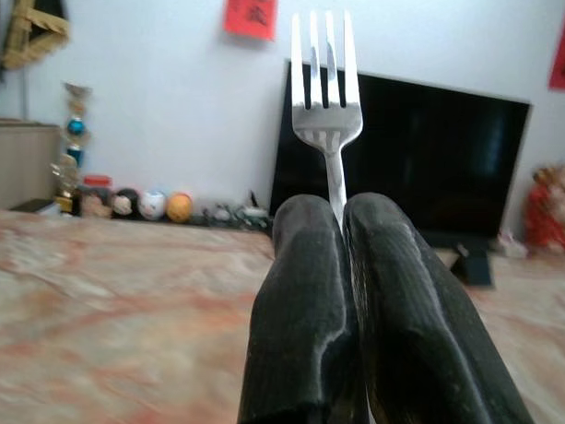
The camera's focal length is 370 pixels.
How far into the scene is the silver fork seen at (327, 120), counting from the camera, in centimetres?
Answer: 12.2 cm.
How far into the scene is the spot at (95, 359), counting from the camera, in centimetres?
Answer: 40.1 cm.
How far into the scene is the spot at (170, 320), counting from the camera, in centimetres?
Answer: 49.8 cm.
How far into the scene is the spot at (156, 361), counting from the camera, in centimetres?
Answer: 41.0 cm.
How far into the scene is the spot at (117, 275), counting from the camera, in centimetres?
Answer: 60.7 cm.
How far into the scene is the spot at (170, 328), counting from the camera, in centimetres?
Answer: 47.8 cm.
